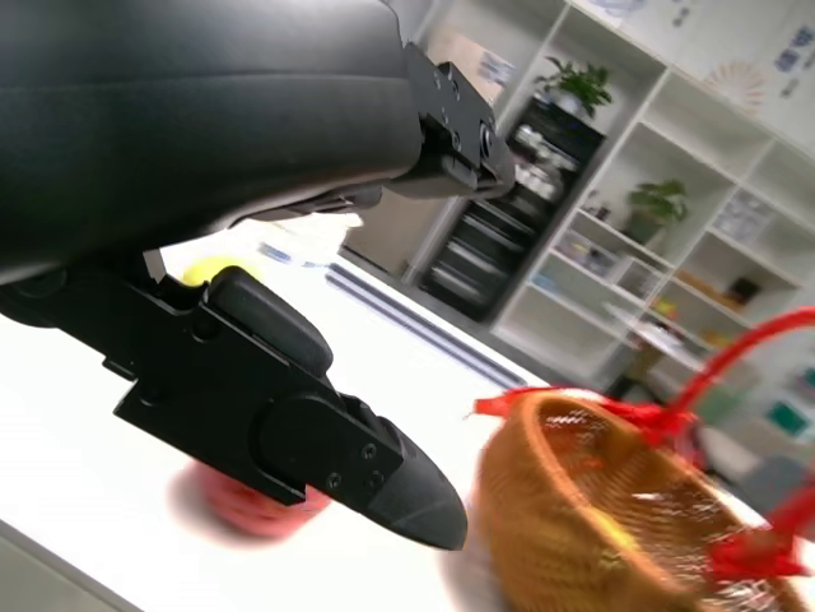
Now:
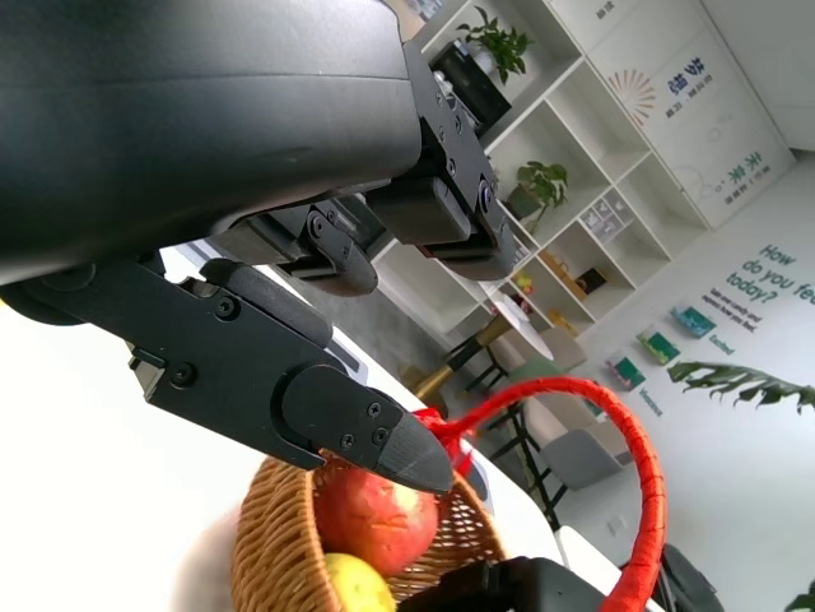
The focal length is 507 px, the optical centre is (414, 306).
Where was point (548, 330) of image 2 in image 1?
[706, 352]
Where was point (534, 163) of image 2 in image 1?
[644, 186]
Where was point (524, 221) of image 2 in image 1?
[647, 244]
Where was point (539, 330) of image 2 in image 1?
[696, 353]
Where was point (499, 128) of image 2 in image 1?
[598, 160]
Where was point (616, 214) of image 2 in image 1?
[753, 213]
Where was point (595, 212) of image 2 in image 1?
[727, 216]
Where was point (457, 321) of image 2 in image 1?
[601, 363]
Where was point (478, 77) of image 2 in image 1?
[565, 119]
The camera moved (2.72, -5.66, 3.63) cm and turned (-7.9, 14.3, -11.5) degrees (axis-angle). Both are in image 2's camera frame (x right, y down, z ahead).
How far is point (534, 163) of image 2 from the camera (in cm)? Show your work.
Same point in image 1: (644, 186)
Lens distortion: small
With the camera's turn undone = (644, 186) rotated by (7.9, -14.3, 11.5) degrees = (535, 157)
Shift in y = 157 - 163 = -6 px, too small to triangulate
Depth ≈ 382.1 cm
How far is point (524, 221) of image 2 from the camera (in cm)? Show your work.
Same point in image 1: (647, 244)
Lens distortion: small
With the camera's turn undone = (647, 244) rotated by (7.9, -14.3, 11.5) degrees = (524, 213)
Shift in y = 213 - 221 = -8 px, too small to triangulate
Depth ≈ 394.2 cm
